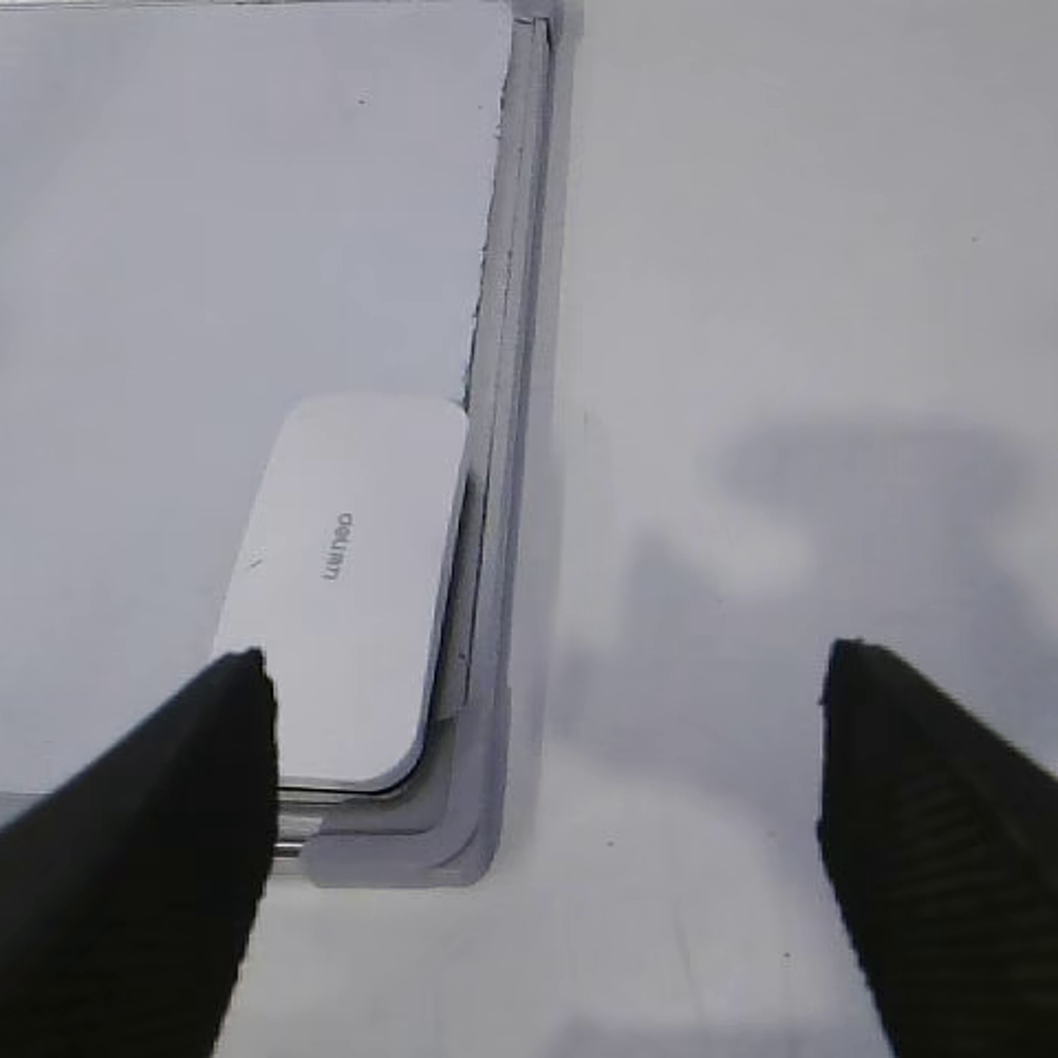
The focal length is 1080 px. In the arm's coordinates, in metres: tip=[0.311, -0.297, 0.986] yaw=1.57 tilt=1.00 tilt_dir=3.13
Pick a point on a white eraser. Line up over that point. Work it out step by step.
White eraser: at (340, 574)
Going straight down, the gripper lands at: (515, 991)
Offset right in the image ≈ -0.052 m
Offset up in the image ≈ 0.107 m
Image right, in the arm's axes = (cos(yaw), sin(yaw)) = (cos(1.57), sin(1.57)) = (0.001, 1.000)
Image up, in the arm's axes = (-sin(yaw), cos(yaw)) = (-1.000, 0.001)
Move = offset right × image right + offset up × image up = -0.052 × (0.001, 1.000) + 0.107 × (-1.000, 0.001) = (-0.107, -0.052) m
Goal = tip + move = (0.311, -0.297) + (-0.107, -0.052) = (0.204, -0.349) m
Distance to move = √((-0.107)² + (-0.052)²) = 0.119 m
Already lined up (within 0.02 m)? 0.119 ≥ 0.02, so no
